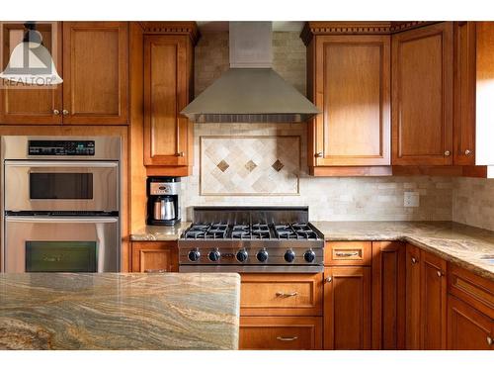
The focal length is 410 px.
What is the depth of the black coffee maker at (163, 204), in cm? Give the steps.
Edge pixels: (163, 176), (163, 225)
Actual size ~ 35.5 cm
Size in pixels = 225 - 176 = 49 px
Depth = focal length * actual size / size in pixels = 410 * 35.5 / 49 = 297.0 cm
